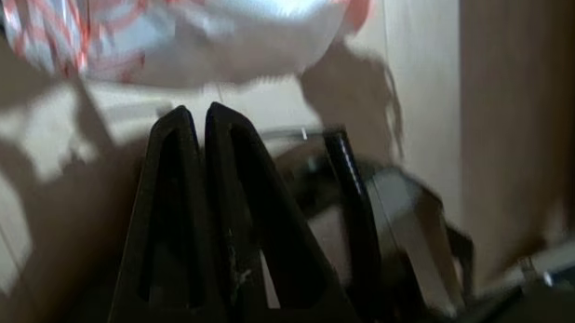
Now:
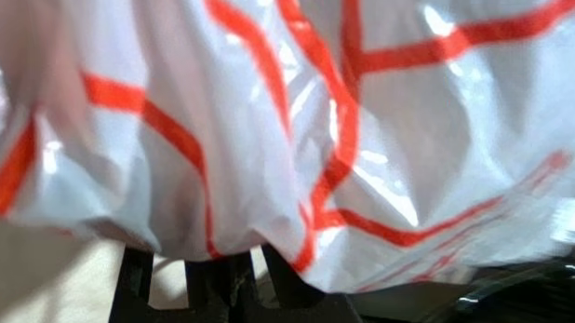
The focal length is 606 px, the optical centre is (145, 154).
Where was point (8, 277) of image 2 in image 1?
[1, 95]
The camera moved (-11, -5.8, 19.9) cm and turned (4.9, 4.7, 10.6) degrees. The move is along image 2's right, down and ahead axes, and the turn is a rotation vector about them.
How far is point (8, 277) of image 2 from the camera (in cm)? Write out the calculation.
In image 1: (1, 95)
Lens distortion: small
Corrected for the turn = (1, 95) rotated by (-4.9, -4.7, -10.6) degrees = (-56, 179)
Parallax in y = 179 - 277 = -98 px
Pixels from centre = 179 - 154 = 25 px
Depth = (focal length · move down - pixels from centre · move ahead) / parallax = (606 · (-5.8) - 25 · 19.9) / (-98) = (-3514.8 - 497.5) / (-98) = -4012.3 / (-98) = 40.9 cm
